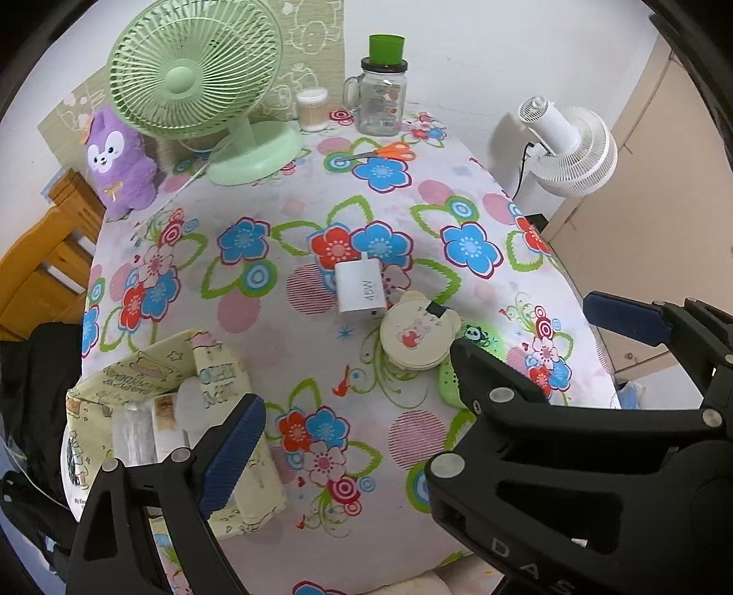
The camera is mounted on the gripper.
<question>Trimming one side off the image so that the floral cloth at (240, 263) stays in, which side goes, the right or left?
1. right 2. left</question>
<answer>1</answer>
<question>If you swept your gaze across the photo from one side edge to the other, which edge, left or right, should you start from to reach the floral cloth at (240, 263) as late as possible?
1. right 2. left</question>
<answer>1</answer>
